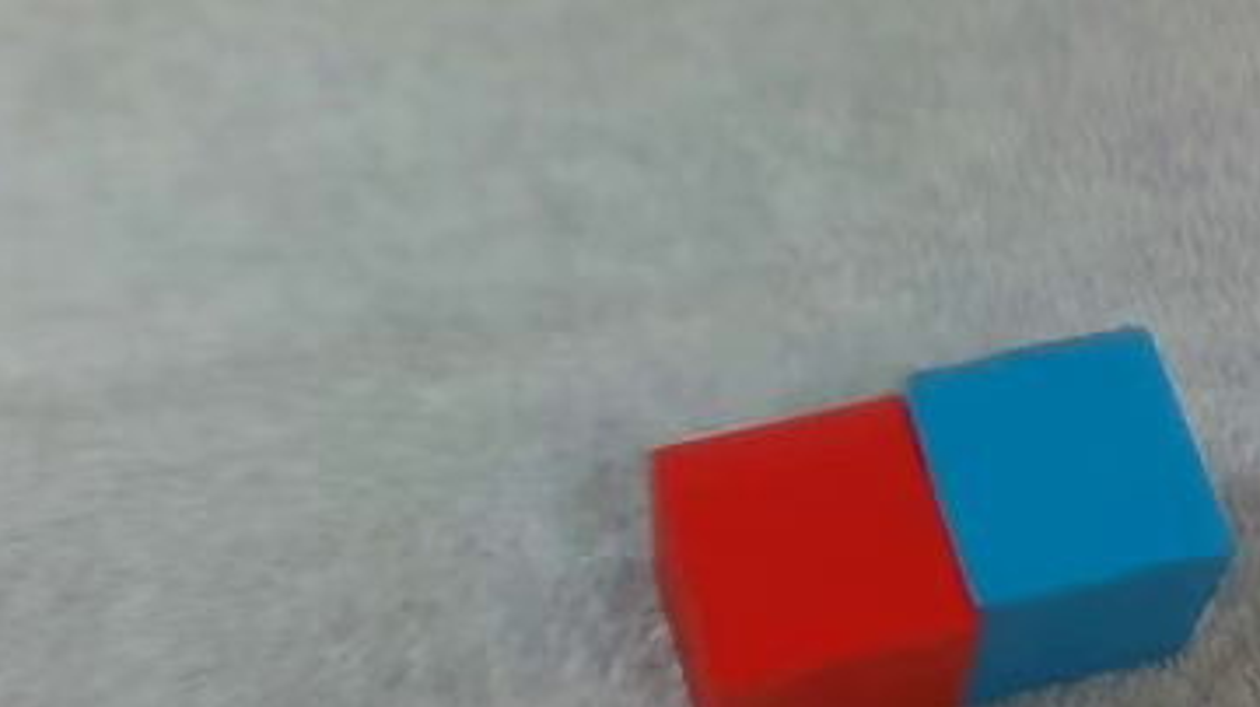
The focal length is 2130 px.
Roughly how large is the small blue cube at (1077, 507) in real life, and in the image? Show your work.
True size ~ 4.8 cm
Endpoints: (1044, 344), (1109, 666)
Size in pixels = sqrt((1109 - 1044)**2 + (666 - 344)**2) = 328 px
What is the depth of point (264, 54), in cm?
35.9
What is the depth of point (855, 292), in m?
0.343
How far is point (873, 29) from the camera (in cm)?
36.7
